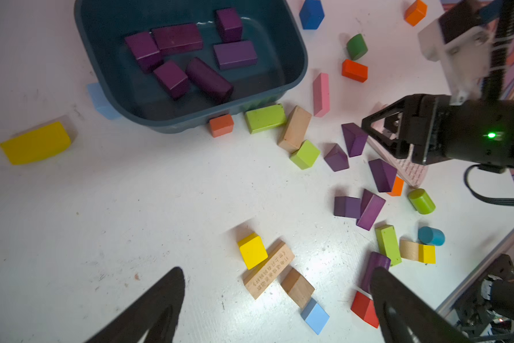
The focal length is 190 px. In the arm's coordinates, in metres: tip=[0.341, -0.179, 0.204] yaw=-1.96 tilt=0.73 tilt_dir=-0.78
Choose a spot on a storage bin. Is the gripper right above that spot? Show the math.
Storage bin: at (179, 122)
Where the gripper would land: (234, 235)
Error right in the picture: about -0.070 m
Error up in the picture: about 0.117 m
Picture right, in the arm's axes = (cos(yaw), sin(yaw)) = (cos(-1.96), sin(-1.96)) = (-0.379, -0.925)
Picture up, in the arm's axes = (-sin(yaw), cos(yaw)) = (0.925, -0.379)
Move = error right * picture right + error up * picture up = -0.070 * (-0.379, -0.925) + 0.117 * (0.925, -0.379) = (0.135, 0.020) m
Goal = tip + move = (0.341, -0.179) + (0.135, 0.020) = (0.476, -0.159) m
Length of the move = sqrt(0.135^2 + 0.020^2) = 0.136 m
Lined up (within 0.02 m)? 0.136 >= 0.02, so no
